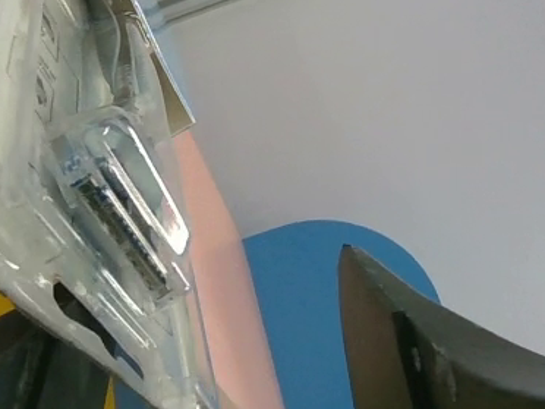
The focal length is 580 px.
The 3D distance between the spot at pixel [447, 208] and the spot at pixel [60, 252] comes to 22.5 in.
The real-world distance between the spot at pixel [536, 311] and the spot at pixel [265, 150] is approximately 12.8 in.
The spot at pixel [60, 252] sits 3.3 in from the camera.
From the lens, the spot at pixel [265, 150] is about 24.3 in away.
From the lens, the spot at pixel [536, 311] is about 24.0 in away.
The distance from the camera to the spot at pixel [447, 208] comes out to 24.2 in.
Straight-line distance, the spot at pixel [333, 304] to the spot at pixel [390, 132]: 9.3 in.
